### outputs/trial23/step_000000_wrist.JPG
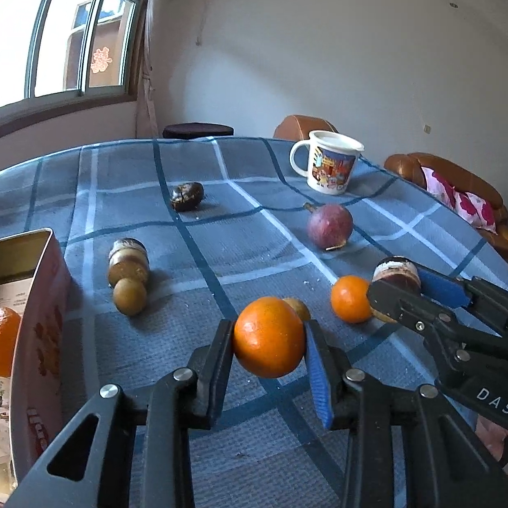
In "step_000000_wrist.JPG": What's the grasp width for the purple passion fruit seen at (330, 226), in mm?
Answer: 50 mm
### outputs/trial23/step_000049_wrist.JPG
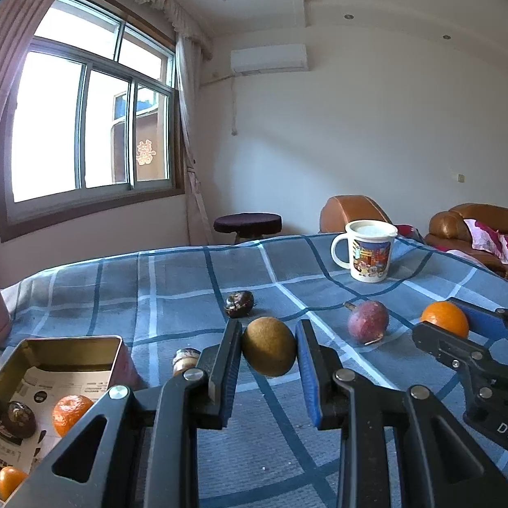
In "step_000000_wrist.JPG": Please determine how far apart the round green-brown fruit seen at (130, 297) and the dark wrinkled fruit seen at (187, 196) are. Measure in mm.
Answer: 166 mm
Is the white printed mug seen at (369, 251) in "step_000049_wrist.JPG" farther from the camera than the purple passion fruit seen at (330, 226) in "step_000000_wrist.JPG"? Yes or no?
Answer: yes
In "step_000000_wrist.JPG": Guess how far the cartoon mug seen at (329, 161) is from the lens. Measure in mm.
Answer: 381 mm
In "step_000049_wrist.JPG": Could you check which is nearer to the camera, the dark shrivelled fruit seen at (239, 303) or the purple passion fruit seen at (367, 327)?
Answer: the purple passion fruit
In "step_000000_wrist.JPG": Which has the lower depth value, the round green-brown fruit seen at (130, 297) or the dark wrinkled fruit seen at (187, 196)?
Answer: the round green-brown fruit
